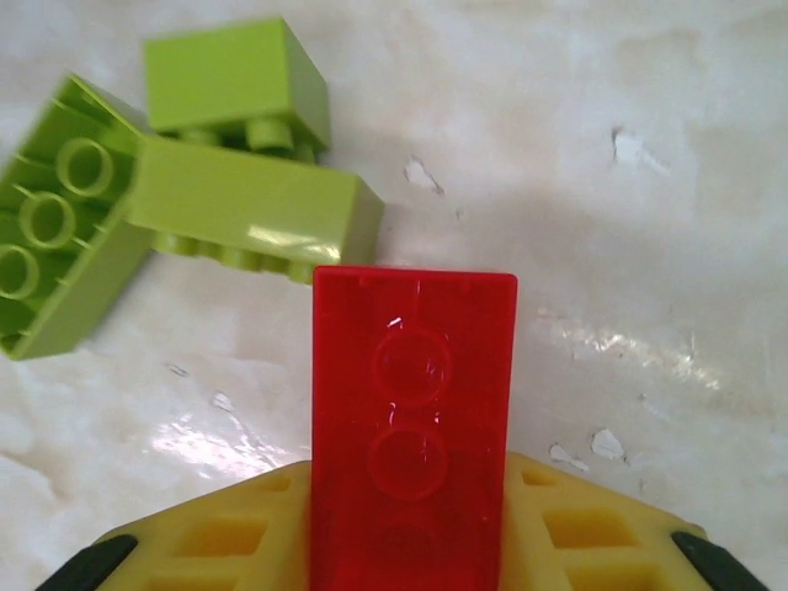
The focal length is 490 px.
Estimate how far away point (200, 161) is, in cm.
9.9
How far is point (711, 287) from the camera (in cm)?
11.5
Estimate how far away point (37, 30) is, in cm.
13.8
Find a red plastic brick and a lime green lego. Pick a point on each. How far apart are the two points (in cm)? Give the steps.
Red plastic brick: at (411, 369), depth ≈ 7.3 cm
Lime green lego: at (69, 246), depth ≈ 11.9 cm
Gap in the image plane ≈ 8.7 cm
Depth gap = 11.9 − 7.3 = 4.6 cm
Distance = √(gap in the image plane² + depth gap²) = √(8.7² + 4.6²) = 9.8 cm
